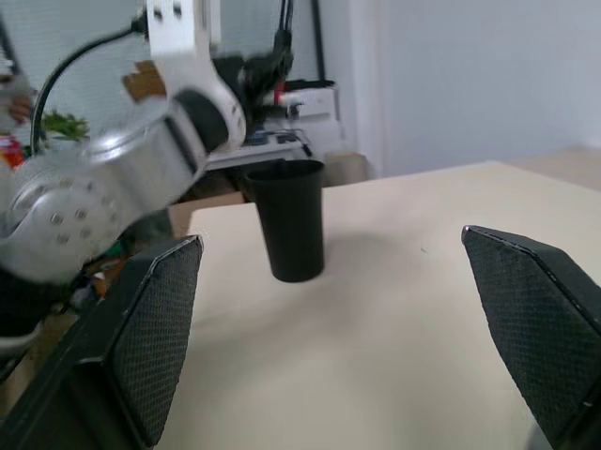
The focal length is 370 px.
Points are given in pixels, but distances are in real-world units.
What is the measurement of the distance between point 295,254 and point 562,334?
30.7 centimetres

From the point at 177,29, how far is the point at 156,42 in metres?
0.019

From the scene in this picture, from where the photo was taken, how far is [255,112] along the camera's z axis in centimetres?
30.5

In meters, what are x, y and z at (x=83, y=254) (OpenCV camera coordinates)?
(-0.128, 0.018, 0.222)

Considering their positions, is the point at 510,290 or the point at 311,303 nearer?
the point at 510,290

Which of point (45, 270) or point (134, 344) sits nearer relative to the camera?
point (134, 344)

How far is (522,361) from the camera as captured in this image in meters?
0.076

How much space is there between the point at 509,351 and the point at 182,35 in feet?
0.826

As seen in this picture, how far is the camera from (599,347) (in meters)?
0.057

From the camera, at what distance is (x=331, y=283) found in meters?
0.382

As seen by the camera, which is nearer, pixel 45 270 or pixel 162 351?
pixel 162 351

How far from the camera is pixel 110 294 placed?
0.216ft

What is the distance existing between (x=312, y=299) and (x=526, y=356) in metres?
0.291

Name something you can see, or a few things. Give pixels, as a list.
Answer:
- black cup [292,219]

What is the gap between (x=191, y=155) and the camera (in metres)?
0.250

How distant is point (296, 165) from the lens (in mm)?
405

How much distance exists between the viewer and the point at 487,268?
0.295 feet

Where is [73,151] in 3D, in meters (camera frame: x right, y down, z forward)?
(-0.134, -0.044, 0.223)
